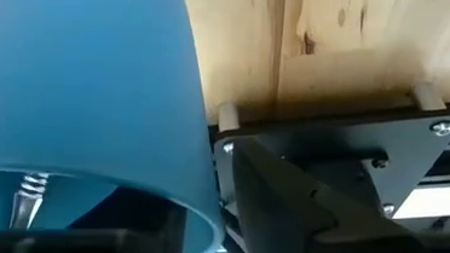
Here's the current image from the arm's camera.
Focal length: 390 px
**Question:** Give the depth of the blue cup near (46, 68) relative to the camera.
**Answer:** 76mm

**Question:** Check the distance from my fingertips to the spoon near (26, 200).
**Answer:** 59mm

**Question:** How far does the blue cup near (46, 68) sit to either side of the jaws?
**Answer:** Left: 36mm

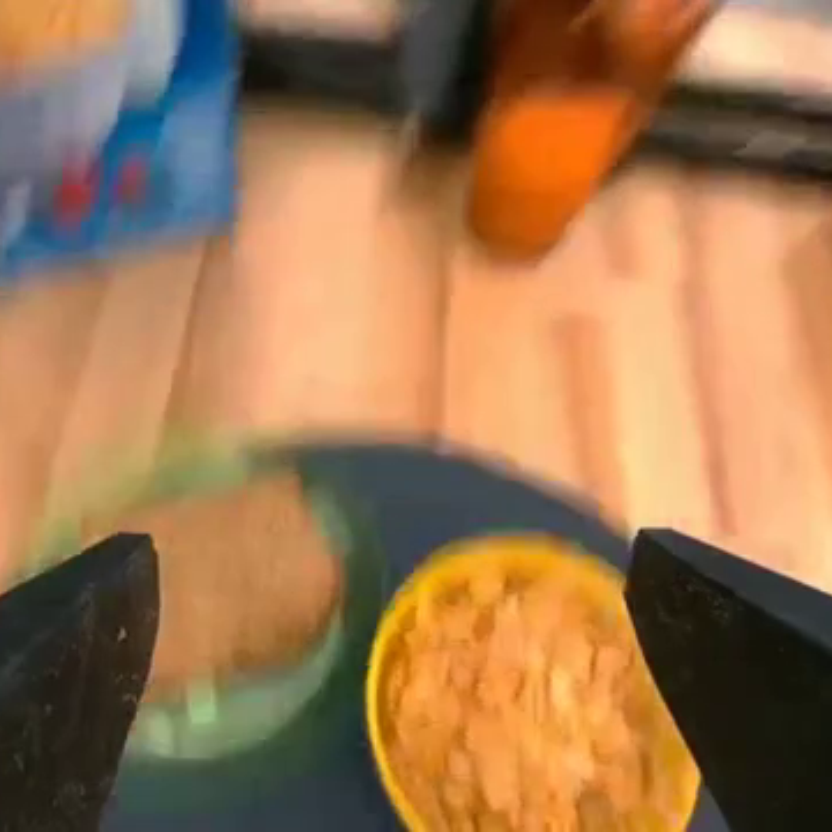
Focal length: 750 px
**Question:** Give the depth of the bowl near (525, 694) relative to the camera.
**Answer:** 280mm

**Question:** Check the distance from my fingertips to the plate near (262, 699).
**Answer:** 216mm

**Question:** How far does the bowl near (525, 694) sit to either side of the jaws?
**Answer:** Right: 61mm

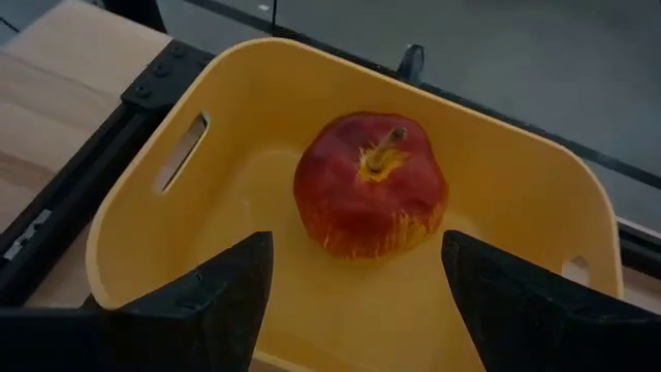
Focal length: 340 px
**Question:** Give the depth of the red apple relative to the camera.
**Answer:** 142mm

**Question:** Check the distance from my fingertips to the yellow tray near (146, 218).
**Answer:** 98mm

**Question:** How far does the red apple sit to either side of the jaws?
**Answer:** Right: 6mm

